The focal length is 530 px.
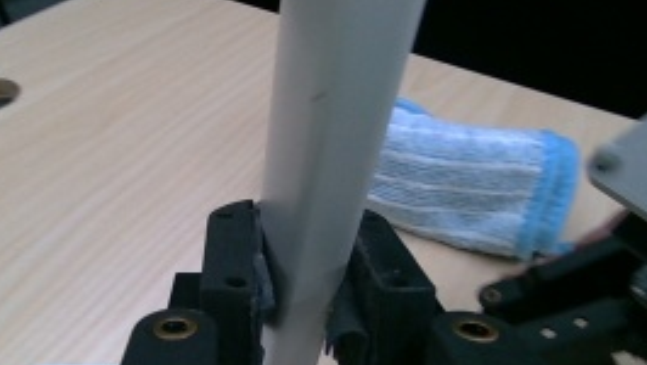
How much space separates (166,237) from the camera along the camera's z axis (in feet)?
0.931

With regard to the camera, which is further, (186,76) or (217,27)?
(217,27)

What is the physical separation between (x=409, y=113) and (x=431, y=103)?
11.7 cm

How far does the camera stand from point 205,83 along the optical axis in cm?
40.6

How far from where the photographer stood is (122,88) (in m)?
0.393

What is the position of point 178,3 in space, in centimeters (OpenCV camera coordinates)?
(-14.2, -17.4, 51.3)

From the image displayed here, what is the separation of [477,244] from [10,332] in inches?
9.50

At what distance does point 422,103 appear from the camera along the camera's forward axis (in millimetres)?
410

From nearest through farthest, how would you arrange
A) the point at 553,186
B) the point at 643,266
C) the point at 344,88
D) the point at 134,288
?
the point at 344,88
the point at 643,266
the point at 134,288
the point at 553,186

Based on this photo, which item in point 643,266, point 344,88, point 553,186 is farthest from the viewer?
point 553,186

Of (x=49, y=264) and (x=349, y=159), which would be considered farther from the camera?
(x=49, y=264)

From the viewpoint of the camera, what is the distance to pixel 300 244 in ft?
0.271

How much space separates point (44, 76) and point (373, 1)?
40.8 cm

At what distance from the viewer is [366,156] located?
0.247 feet

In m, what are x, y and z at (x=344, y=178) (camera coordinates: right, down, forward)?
(0.003, 0.000, 0.076)

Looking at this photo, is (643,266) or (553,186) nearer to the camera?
(643,266)

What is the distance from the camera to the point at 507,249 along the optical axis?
0.290 m

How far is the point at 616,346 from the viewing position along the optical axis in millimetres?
166

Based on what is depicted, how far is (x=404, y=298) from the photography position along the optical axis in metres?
0.077

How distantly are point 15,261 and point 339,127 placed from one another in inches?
10.01

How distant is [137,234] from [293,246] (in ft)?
0.733

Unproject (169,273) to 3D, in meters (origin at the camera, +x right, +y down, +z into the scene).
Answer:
(-0.080, 0.047, 0.265)

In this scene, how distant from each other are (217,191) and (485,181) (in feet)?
0.489
